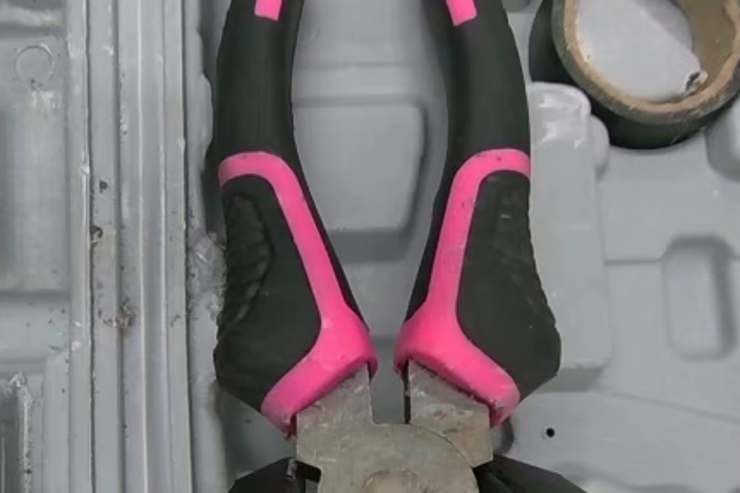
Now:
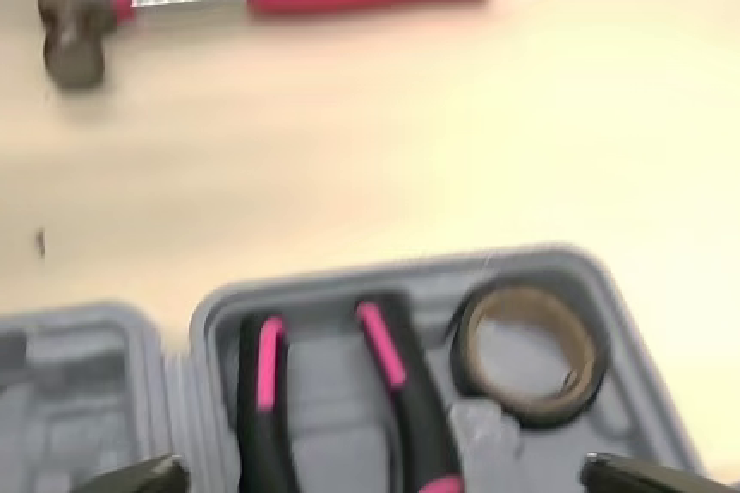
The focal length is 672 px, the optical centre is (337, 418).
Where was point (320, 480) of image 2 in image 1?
[322, 168]
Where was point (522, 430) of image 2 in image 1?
[611, 144]
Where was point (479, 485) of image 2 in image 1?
[542, 201]
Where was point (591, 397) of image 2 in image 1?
[722, 108]
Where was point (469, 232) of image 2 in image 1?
out of view
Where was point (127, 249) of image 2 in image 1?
out of view
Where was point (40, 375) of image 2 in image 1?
out of view
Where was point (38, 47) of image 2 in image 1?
out of view
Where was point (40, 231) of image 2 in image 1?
out of view
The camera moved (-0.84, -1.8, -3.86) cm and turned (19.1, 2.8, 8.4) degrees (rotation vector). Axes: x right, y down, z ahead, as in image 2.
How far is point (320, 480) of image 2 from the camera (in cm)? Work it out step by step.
Match in image 1: (322, 168)
Lens distortion: small
Corrected for the turn = (322, 168) rotated by (-19.1, -2.8, -8.4) degrees = (272, 408)
Shift in y = 408 - 480 = -72 px
Pixels from centre = 408 - 418 = -10 px
Depth = (focal length * move down - pixels from centre * move ahead) / shift = (672 * (-1.8) - (-10) * (-3.86)) / (-72) = (-1209.6 - 38.6) / (-72) = -1248.2 / (-72) = 17.3 cm
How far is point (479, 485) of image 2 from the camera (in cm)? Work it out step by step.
Match in image 1: (542, 201)
Lens distortion: small
Corrected for the turn = (542, 201) rotated by (-19.1, -2.8, -8.4) degrees = (481, 409)
Shift in y = 409 - 485 = -76 px
Pixels from centre = 409 - 418 = -9 px
Depth = (focal length * move down - pixels from centre * move ahead) / shift = (672 * (-1.8) - (-9) * (-3.86)) / (-76) = (-1209.6 - 34.74) / (-76) = -1244.34 / (-76) = 16.4 cm
